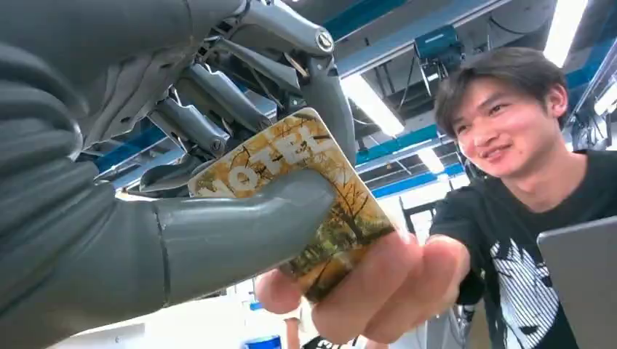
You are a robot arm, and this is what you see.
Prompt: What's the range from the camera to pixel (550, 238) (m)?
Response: 0.177 meters

